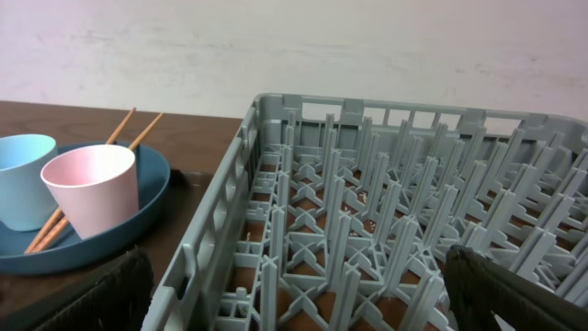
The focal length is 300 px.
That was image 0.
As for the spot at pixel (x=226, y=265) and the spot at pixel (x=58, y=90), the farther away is the spot at pixel (x=58, y=90).
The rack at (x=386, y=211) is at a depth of 30cm.
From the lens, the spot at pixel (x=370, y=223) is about 35cm away.
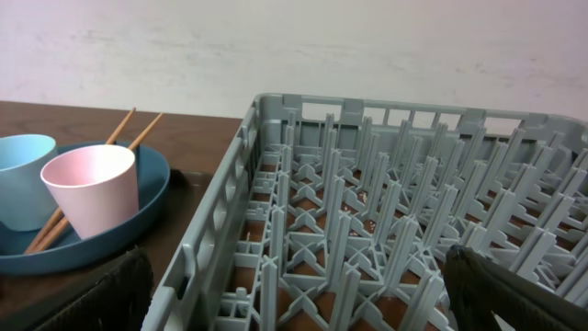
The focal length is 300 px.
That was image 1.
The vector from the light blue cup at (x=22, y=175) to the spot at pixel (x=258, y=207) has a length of 23cm.
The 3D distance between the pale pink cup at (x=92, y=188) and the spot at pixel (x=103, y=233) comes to 4cm.
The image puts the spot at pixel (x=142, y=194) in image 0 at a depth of 37cm.
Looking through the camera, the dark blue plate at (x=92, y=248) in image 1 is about 26cm away.
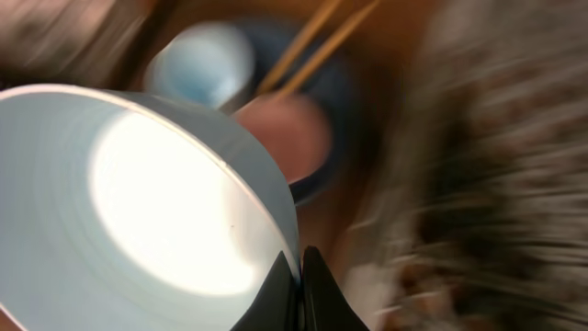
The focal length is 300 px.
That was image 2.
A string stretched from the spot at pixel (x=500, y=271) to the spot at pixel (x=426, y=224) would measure 9cm.
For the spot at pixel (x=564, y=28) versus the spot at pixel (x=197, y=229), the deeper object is the spot at pixel (x=564, y=28).
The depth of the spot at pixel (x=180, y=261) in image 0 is 18cm.
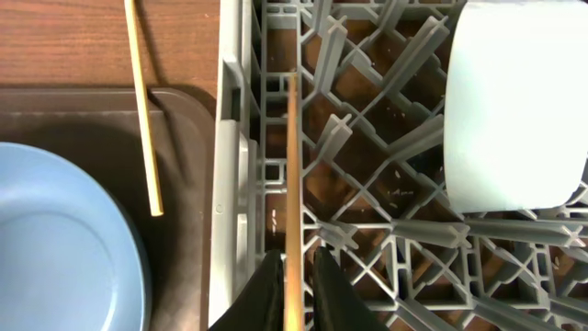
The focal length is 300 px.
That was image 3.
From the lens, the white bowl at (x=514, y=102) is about 12cm away.
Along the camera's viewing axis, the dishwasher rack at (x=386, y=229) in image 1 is 31cm out.
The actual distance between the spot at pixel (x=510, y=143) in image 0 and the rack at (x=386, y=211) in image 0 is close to 29cm.
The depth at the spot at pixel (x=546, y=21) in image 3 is 12cm.
